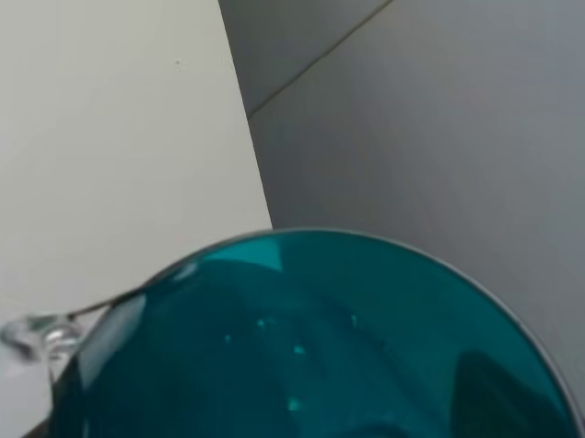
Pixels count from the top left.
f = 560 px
[request] Pixel [324, 65] is how far from the camera? (in mm) Roughly is fine.
[reply] 492
[request] What's the range from the camera to pixel [274, 140]? (in mm) Roughly is fine.
[reply] 540
[request] Give me the range from the camera to pixel [561, 138]. (in mm) Roughly is fine.
[reply] 364
